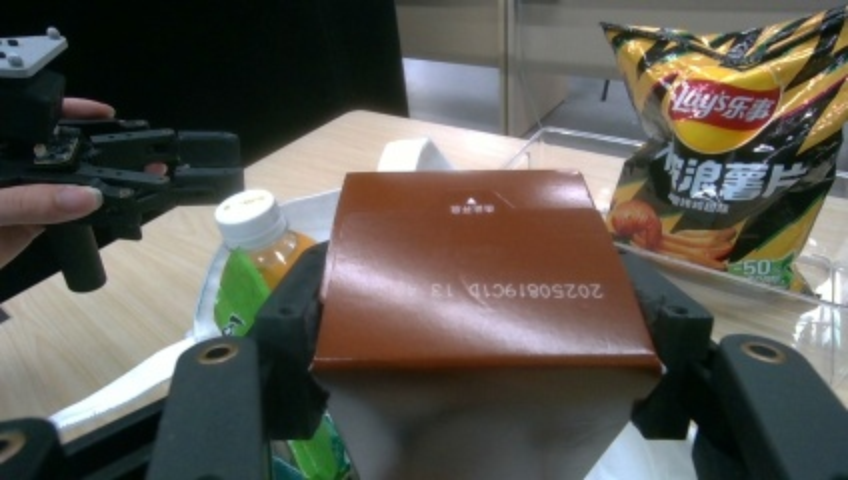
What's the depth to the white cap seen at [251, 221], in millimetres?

200mm.

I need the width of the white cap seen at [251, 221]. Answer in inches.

1.1in wide.

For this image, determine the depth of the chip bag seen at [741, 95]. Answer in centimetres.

25.1cm.

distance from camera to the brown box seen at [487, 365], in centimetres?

Estimated at 6.6cm.

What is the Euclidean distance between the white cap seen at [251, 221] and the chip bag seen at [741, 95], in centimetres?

roughly 27.9cm

